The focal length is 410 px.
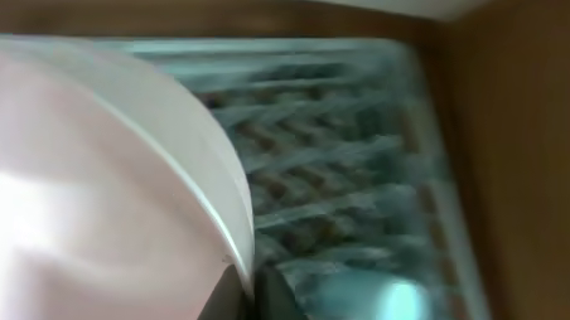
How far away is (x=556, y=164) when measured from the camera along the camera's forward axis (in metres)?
0.537

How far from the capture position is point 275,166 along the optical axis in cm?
45.8

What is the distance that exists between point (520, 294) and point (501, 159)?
0.185 metres

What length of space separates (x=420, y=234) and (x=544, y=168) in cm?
20.1

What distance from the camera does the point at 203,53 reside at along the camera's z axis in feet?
1.299

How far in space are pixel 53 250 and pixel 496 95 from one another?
0.609 metres

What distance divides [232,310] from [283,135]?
15.67 inches

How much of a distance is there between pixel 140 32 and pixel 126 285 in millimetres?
359

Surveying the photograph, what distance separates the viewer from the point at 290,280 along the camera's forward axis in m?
0.445

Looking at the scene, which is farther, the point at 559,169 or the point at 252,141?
the point at 559,169

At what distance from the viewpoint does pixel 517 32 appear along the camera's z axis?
1.864 ft

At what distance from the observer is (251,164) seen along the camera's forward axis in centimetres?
43.8

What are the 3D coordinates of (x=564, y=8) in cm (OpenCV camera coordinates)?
(34.1, -18.7, 51.8)

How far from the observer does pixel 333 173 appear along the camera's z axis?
49.4 cm

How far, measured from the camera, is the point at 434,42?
66.7 centimetres

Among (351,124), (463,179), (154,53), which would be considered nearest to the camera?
(154,53)

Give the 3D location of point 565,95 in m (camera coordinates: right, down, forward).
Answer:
(0.340, -0.080, 0.521)

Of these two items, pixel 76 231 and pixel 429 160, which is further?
pixel 429 160

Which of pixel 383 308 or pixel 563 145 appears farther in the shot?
pixel 563 145

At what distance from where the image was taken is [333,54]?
469 millimetres

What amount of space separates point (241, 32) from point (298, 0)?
0.354ft

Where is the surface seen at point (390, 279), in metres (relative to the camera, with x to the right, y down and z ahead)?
(0.098, 0.112, 0.400)

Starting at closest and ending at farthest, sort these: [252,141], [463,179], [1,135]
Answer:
[1,135]
[252,141]
[463,179]
